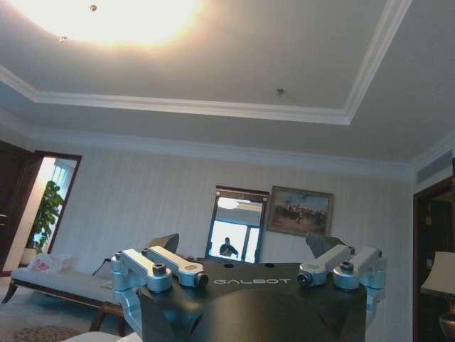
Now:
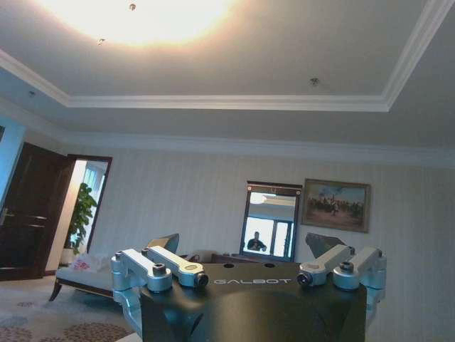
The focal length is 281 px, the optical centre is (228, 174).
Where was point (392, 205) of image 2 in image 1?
[352, 214]
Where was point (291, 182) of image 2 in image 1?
[259, 188]
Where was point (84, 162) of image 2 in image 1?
[53, 160]
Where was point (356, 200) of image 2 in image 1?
[320, 208]
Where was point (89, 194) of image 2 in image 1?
[57, 192]
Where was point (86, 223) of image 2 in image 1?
[52, 222]
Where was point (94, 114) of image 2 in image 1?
[63, 111]
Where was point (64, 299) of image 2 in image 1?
[18, 301]
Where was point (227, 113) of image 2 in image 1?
[197, 118]
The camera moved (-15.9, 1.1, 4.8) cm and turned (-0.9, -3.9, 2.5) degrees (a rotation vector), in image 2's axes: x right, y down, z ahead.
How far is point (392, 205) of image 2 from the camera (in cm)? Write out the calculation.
In image 1: (352, 214)
Lens distortion: small
Corrected for the turn = (352, 214) rotated by (0.9, 3.9, -2.5) degrees = (377, 205)
Shift in x = 377 - 392 = -15 px
Pixels from centre = 377 - 228 = 149 px
Depth = (focal length × move right - pixels from centre × move ahead) / shift = (281 × (-15.9) - 149 × 4.8) / (-15) = (-4467.9 - 715.2) / (-15) = -5183.1 / (-15) = 345.5 cm
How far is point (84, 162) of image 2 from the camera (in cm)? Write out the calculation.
In image 1: (53, 160)
Lens distortion: small
Corrected for the turn = (53, 160) rotated by (0.9, 3.9, -2.5) degrees = (78, 163)
Shift in x = 78 - 84 = -6 px, too small to triangulate
Estimated depth ≈ 507.6 cm
